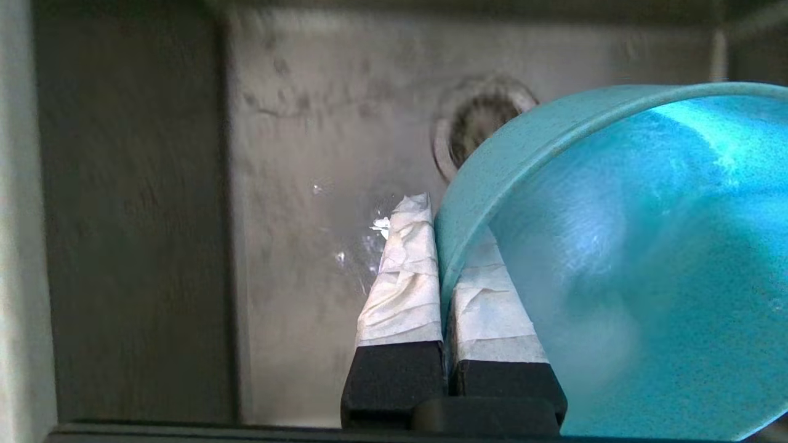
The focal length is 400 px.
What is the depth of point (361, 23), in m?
0.35
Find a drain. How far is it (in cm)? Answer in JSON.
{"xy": [485, 102], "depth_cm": 37.9}
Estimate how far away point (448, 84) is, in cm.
37.3
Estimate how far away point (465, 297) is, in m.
0.10
